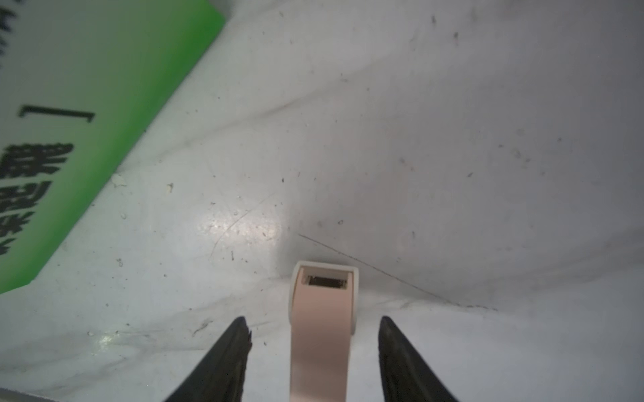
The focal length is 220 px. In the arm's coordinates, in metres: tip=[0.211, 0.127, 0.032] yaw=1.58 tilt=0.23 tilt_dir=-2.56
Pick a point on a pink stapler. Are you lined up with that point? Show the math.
Pink stapler: pixel (319, 331)
Spot straight below the gripper: (314, 329)
Error right in the picture ≈ 0.003 m
Error up in the picture ≈ 0.005 m
Picture right, in the arm's axes = (cos(yaw), sin(yaw)) = (cos(1.58), sin(1.58)) = (-0.009, 1.000)
Picture up, in the arm's axes = (-sin(yaw), cos(yaw)) = (-1.000, -0.009)
Move = error right * picture right + error up * picture up = 0.003 * (-0.009, 1.000) + 0.005 * (-1.000, -0.009) = (-0.005, 0.003) m
Goal = tip + move = (0.211, 0.127) + (-0.005, 0.003) = (0.206, 0.130) m
Distance to move = sqrt((-0.005)^2 + 0.003^2) = 0.006 m
Lined up (within 0.02 m)? 0.006 < 0.02, so yes
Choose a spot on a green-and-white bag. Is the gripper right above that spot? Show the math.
Green-and-white bag: pixel (104, 87)
Spot straight below the gripper: (314, 329)
Error right in the picture ≈ -0.067 m
Error up in the picture ≈ 0.088 m
Picture right, in the arm's axes = (cos(yaw), sin(yaw)) = (cos(1.58), sin(1.58)) = (-0.009, 1.000)
Picture up, in the arm's axes = (-sin(yaw), cos(yaw)) = (-1.000, -0.009)
Move = error right * picture right + error up * picture up = -0.067 * (-0.009, 1.000) + 0.088 * (-1.000, -0.009) = (-0.087, -0.068) m
Goal = tip + move = (0.211, 0.127) + (-0.087, -0.068) = (0.124, 0.059) m
Distance to move = sqrt((-0.087)^2 + (-0.068)^2) = 0.110 m
Lined up (within 0.02 m)? 0.110 >= 0.02, so no
